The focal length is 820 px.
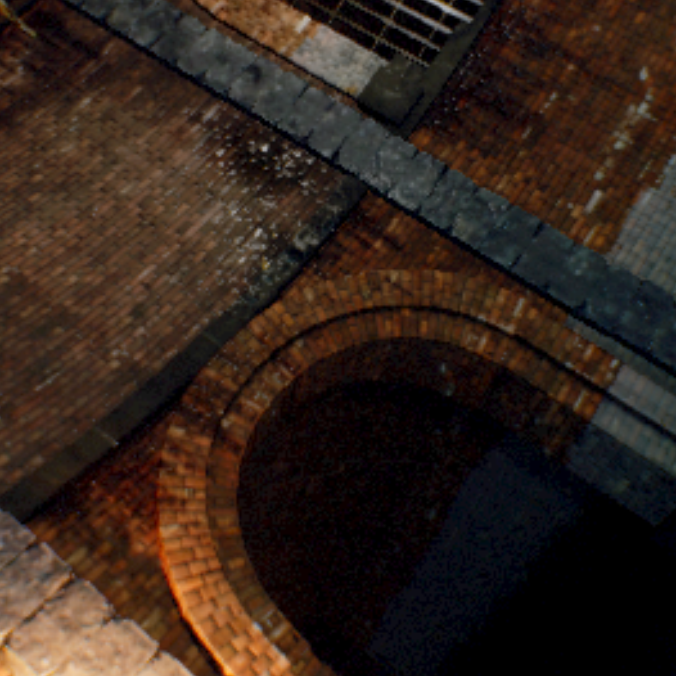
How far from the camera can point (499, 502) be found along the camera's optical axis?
11.3m

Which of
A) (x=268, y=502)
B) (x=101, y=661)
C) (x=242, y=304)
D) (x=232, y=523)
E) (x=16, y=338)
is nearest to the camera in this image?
(x=101, y=661)

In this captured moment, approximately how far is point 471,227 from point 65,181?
175 inches

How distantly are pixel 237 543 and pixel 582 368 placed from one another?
3.65 metres

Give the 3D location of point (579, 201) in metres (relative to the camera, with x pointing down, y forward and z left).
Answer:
(-1.53, 8.74, -2.63)

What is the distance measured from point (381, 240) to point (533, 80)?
8.40 ft

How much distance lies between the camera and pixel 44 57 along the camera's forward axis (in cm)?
967

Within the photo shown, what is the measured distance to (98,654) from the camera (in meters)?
5.83

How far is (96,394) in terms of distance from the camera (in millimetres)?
7519

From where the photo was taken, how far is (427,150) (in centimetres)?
905

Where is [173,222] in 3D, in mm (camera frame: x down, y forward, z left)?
(-1304, 8774, 1759)

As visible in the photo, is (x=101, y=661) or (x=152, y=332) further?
(x=152, y=332)

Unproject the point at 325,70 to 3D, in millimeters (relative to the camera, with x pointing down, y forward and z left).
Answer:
(-3189, 9288, 148)

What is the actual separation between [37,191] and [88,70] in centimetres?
186

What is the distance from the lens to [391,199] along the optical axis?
28.7 ft

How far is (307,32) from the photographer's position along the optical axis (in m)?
9.58

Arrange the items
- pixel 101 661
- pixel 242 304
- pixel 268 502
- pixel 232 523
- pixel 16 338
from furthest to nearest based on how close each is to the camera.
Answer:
1. pixel 268 502
2. pixel 242 304
3. pixel 16 338
4. pixel 232 523
5. pixel 101 661

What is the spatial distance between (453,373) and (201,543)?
326cm

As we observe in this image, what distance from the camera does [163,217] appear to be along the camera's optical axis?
879cm

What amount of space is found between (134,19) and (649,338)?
693cm

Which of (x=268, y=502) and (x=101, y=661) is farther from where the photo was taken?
(x=268, y=502)

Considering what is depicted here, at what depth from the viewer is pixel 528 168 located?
8.87 metres

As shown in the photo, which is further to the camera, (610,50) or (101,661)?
(610,50)
